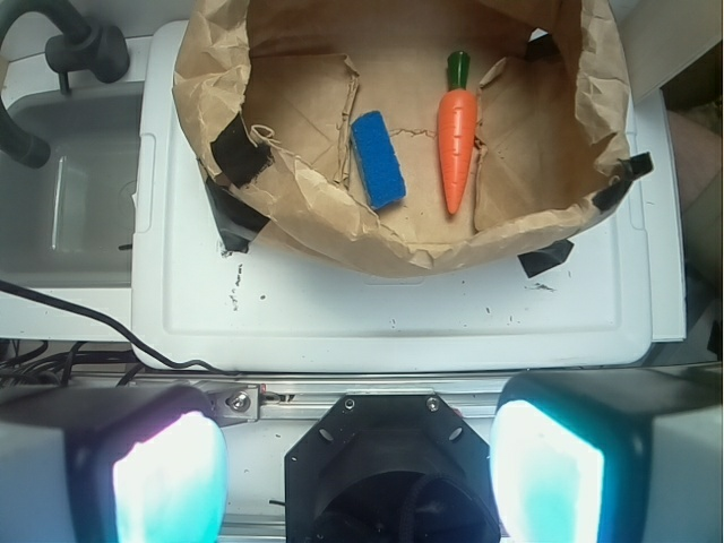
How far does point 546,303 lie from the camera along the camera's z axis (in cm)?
28.4

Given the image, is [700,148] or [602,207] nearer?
[602,207]

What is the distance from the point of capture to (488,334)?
0.28 meters

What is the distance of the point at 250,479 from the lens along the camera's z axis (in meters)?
0.28

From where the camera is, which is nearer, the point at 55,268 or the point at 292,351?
the point at 292,351

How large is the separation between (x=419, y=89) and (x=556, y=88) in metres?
0.11

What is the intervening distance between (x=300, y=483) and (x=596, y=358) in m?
0.24

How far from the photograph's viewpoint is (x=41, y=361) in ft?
0.96

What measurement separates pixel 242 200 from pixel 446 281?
0.17 metres

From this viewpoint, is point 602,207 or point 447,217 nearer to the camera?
point 602,207

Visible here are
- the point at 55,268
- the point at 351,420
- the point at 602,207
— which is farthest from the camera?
the point at 55,268

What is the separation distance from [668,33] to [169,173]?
0.40 metres

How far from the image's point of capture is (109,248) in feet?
1.22

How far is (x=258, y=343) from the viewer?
0.28 m

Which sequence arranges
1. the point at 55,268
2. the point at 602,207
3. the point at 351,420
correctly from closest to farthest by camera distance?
the point at 602,207, the point at 351,420, the point at 55,268

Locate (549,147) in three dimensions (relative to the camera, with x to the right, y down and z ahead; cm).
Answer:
(16.2, -10.2, 28.6)

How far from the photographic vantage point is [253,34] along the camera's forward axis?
0.27 metres

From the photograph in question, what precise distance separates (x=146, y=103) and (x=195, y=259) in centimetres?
13.9

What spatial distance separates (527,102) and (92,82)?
0.38 metres

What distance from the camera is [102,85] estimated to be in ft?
1.06

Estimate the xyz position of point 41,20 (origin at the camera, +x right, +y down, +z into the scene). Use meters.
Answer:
(-0.280, -0.237, 0.301)

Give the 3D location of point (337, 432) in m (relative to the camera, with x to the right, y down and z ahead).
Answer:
(-0.004, 0.107, 0.255)

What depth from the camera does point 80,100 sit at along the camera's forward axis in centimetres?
32.6
